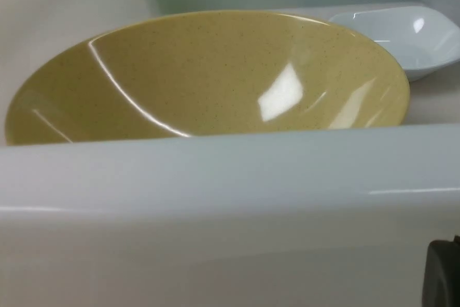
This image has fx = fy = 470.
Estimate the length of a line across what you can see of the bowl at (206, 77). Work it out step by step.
Actual size ≈ 21.9 cm
Edge pixels: (24, 83), (397, 63)
Size in the image = sqrt((397 - 24)^2 + (83 - 63)^2) = 374 px
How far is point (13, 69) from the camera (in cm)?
26.4
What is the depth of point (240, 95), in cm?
35.6
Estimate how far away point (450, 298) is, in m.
0.091
